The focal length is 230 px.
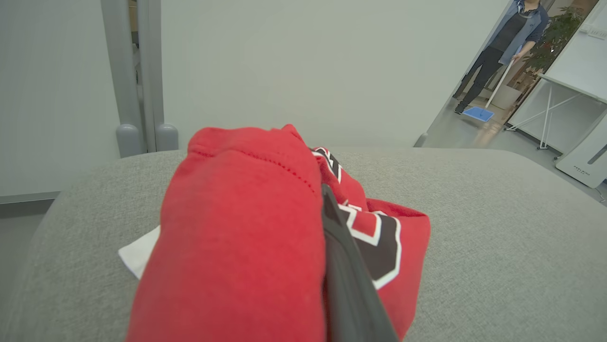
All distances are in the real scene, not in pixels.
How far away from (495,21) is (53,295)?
1.102m

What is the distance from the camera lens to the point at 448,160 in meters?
0.420

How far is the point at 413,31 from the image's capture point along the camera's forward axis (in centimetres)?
60.6

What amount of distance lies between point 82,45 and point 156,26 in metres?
0.115

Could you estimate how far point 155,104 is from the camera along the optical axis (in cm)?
45.0

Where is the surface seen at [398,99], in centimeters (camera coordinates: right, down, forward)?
(30.7, -23.2, 75.2)

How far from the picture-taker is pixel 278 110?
583 millimetres

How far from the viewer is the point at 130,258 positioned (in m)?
0.153

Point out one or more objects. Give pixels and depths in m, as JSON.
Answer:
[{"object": "seat", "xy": [497, 214], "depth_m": 0.309}]

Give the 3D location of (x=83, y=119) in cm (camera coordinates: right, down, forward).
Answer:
(-40.1, -9.4, 40.7)

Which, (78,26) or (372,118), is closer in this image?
(78,26)

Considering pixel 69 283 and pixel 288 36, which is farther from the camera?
pixel 288 36

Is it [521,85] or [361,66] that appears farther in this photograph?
[521,85]

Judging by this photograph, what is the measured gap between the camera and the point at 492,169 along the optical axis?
448 millimetres

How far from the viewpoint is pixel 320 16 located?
1.576 feet

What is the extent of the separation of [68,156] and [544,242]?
2.592 ft

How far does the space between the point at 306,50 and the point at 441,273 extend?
1.609 ft

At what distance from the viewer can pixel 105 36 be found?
352 mm
